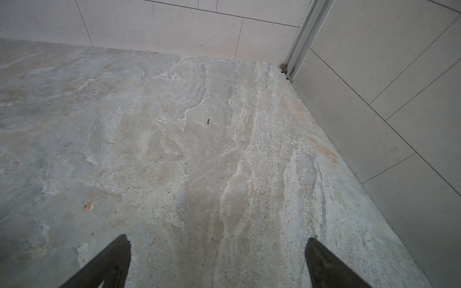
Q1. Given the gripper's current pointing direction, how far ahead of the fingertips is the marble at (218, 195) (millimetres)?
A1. 81

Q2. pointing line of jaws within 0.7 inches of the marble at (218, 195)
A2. No.

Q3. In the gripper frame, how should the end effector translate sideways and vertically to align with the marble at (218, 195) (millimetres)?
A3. left by 4 and down by 36

